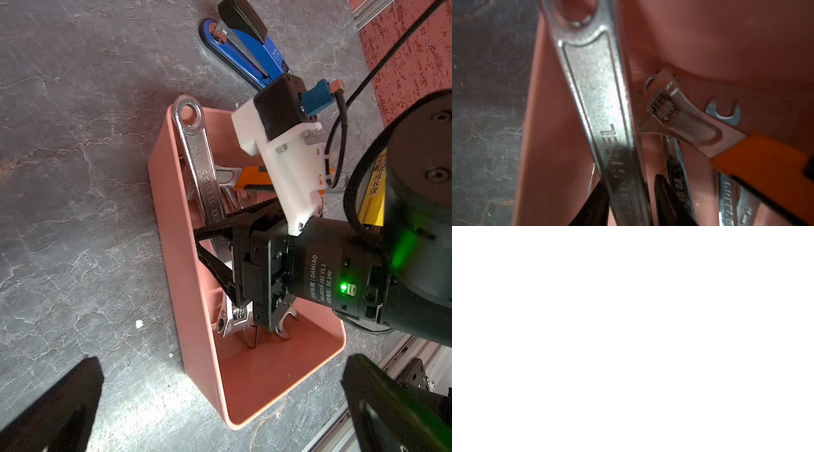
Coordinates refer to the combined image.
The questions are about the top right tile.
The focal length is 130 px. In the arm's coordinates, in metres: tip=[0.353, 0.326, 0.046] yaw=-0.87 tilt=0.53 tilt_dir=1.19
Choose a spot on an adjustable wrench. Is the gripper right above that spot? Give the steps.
Adjustable wrench: pixel (677, 117)
Where the gripper would land: (631, 183)
Error right in the picture ≈ 0.032 m
Error up in the picture ≈ 0.047 m
Picture right, in the arm's axes = (cos(yaw), sin(yaw)) = (cos(-0.87), sin(-0.87)) = (0.645, -0.764)
Picture up, in the arm's axes = (-sin(yaw), cos(yaw)) = (0.764, 0.645)
Move = error right × picture right + error up × picture up = 0.032 × (0.645, -0.764) + 0.047 × (0.764, 0.645) = (0.057, 0.006) m
Target = tip + move = (0.353, 0.326) + (0.057, 0.006) = (0.410, 0.332) m
Length of the move = √(0.057² + 0.006²) = 0.057 m
Lined up (within 0.02 m)? 0.057 ≥ 0.02, so no
